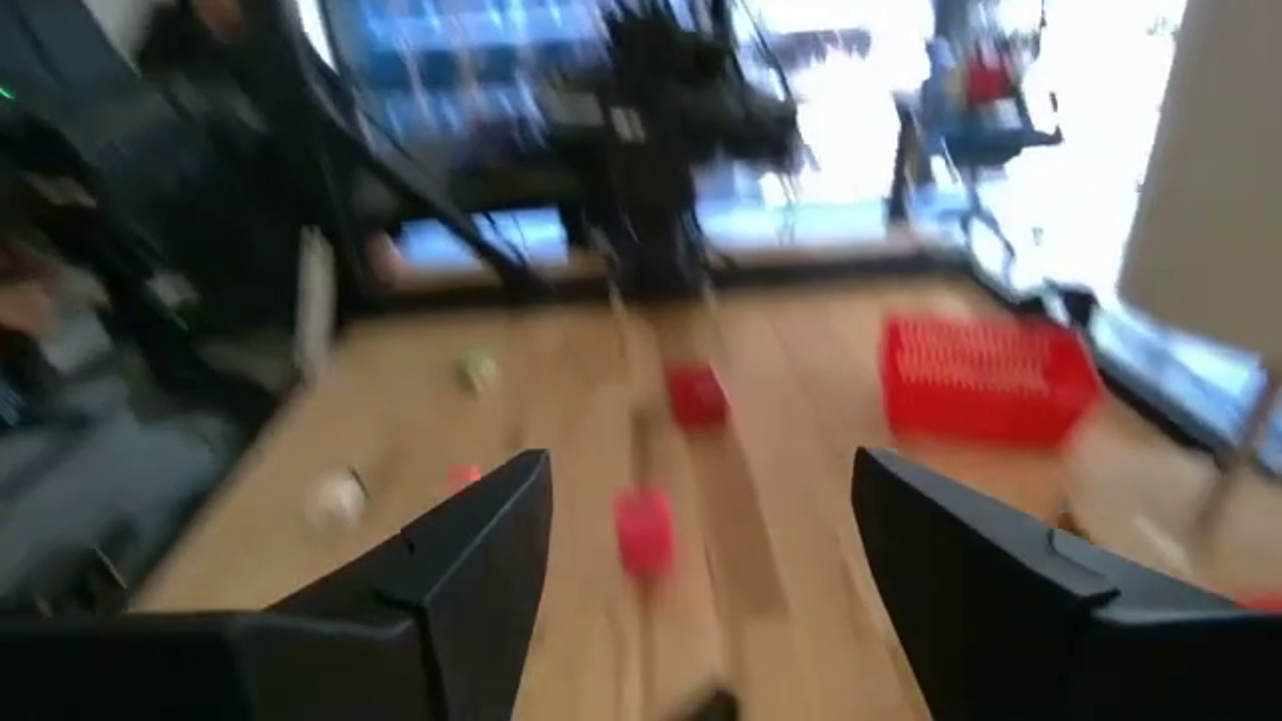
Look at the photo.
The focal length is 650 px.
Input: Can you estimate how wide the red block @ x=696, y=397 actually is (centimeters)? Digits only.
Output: 4.3
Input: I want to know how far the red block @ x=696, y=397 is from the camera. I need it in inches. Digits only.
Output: 20.7
